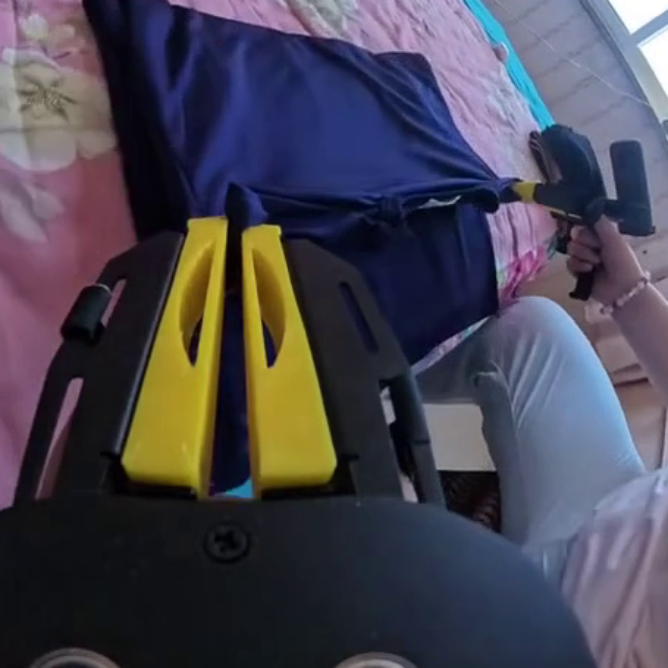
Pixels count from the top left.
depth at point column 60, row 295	7.1 inches
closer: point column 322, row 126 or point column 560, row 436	point column 322, row 126
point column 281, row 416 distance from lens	3.0 inches
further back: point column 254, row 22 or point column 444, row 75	point column 444, row 75
